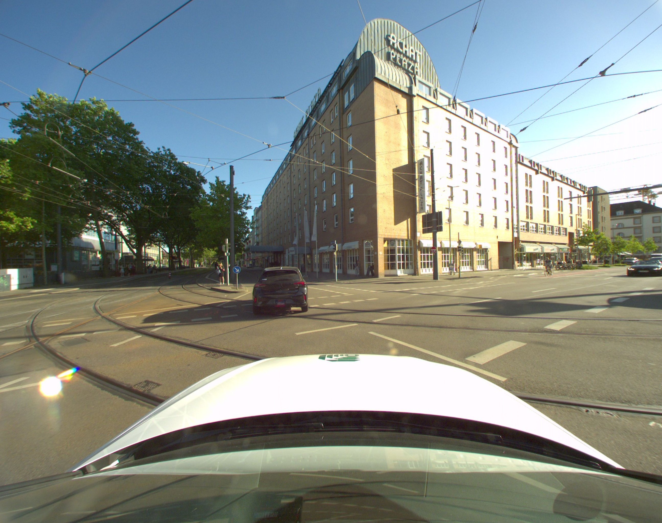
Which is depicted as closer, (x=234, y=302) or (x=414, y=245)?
(x=234, y=302)

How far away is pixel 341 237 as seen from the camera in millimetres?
30609

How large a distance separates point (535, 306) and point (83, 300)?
20.4 m

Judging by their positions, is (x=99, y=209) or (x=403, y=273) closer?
(x=403, y=273)

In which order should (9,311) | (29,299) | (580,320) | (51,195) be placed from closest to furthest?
(580,320) < (9,311) < (29,299) < (51,195)

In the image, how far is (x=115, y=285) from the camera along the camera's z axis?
2319 centimetres

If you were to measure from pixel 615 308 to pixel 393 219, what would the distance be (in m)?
18.8

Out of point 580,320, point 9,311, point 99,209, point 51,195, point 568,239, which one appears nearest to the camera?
point 580,320

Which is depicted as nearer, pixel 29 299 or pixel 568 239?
pixel 29 299

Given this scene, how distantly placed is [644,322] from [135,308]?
15533 mm

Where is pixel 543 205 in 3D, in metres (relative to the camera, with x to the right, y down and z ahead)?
(38.45, -9.92, 45.75)

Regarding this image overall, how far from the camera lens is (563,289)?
11.9 meters

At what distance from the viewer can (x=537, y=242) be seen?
4436cm

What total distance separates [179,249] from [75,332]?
75.5 m

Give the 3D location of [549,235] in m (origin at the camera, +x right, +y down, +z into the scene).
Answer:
(40.58, -4.55, 46.98)

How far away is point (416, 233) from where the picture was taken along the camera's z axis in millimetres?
26656

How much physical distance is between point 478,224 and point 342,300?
1208 inches

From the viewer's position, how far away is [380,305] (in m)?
8.69

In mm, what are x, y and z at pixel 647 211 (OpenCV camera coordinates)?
(100018, -15454, 79345)

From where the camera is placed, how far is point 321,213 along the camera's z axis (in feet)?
120

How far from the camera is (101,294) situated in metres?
16.3

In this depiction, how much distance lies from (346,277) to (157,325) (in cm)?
1950

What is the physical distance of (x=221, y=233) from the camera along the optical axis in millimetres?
26647
